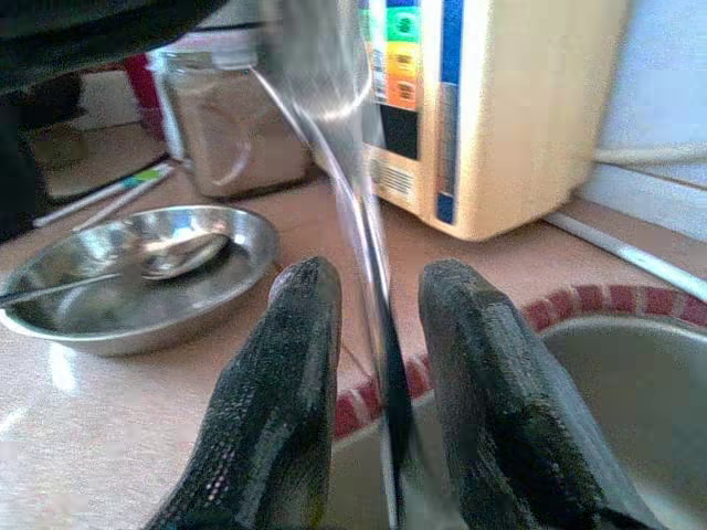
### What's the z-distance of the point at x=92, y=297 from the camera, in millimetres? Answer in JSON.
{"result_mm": 284}

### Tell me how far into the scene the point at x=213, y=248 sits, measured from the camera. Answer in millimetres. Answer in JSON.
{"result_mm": 327}

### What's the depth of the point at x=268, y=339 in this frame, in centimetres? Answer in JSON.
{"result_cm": 6.8}

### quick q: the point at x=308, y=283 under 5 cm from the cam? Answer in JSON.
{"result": false}

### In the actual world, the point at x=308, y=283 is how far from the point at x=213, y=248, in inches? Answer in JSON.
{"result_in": 10.2}

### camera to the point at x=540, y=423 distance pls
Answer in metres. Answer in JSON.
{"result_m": 0.055}

